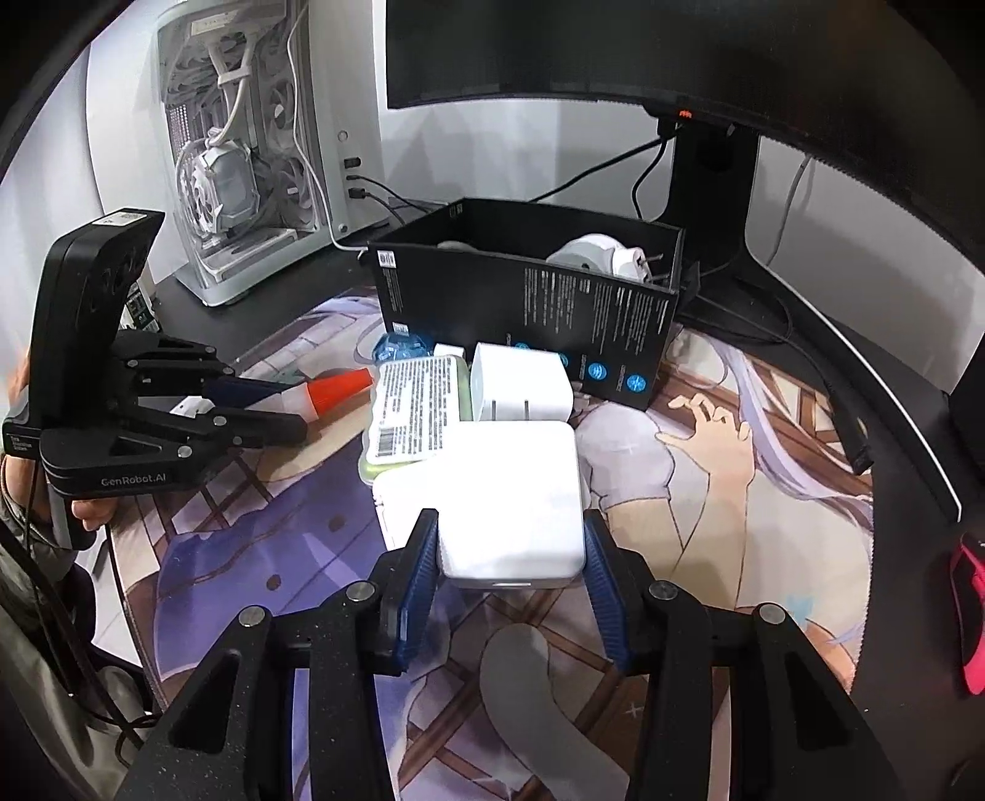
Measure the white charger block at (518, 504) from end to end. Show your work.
Actual size ~ 4.4 cm
Opposite edges: (438, 509), (581, 501)
Size in the image = sqrt((581 - 438)**2 + (509 - 501)**2) = 143 px
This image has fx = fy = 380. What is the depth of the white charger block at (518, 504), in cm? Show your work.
Depth = focal length * actual size / size in the image = 380 * 4.4 / 143 = 11.7 cm
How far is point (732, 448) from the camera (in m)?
0.180
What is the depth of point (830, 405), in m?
0.203
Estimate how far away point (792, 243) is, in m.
0.372
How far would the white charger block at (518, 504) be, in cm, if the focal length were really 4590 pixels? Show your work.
Depth = focal length * actual size / size in the image = 4590 * 4.4 / 143 = 141.2 cm
